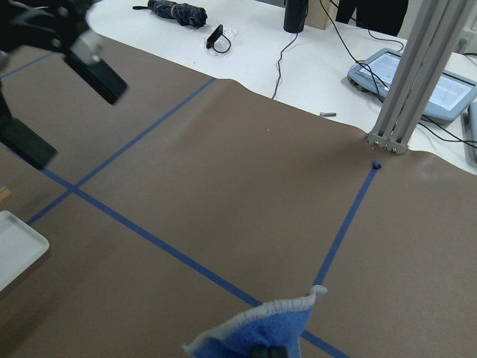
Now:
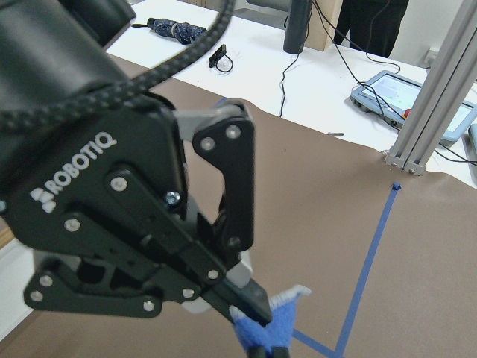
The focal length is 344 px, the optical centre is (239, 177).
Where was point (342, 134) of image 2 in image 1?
[335, 114]
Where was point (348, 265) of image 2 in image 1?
[317, 242]
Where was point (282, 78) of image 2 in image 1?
[279, 58]
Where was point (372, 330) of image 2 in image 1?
[333, 304]
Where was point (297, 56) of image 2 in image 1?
[296, 35]
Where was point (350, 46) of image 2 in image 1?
[356, 25]
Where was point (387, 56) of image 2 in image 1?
[396, 33]
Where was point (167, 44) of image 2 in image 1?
[166, 25]
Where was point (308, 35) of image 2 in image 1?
[308, 13]
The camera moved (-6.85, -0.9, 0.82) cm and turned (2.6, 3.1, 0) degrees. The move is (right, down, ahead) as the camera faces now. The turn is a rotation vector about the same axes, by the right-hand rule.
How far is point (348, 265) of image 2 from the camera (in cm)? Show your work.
In image 1: (317, 242)
Lens distortion: small
Without the rotation = (317, 242) rotated by (-2.6, -3.1, 0) degrees = (298, 258)
Shift in x = 298 - 348 = -50 px
Pixels from centre = 298 - 239 = 59 px
Depth = (focal length · move right - pixels from centre · move ahead) / shift = (344 · (-6.85) - 59 · 0.82) / (-50) = (-2356.4 - 48.38) / (-50) = -2404.78 / (-50) = 48.1 cm
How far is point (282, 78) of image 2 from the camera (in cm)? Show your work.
In image 1: (279, 58)
Lens distortion: small
Without the rotation = (279, 58) rotated by (-2.6, -3.1, 0) degrees = (260, 76)
Shift in x = 260 - 282 = -22 px
Pixels from centre = 260 - 239 = 21 px
Depth = (focal length · move right - pixels from centre · move ahead) / shift = (344 · (-6.85) - 21 · 0.82) / (-22) = (-2356.4 - 17.22) / (-22) = -2373.62 / (-22) = 107.9 cm
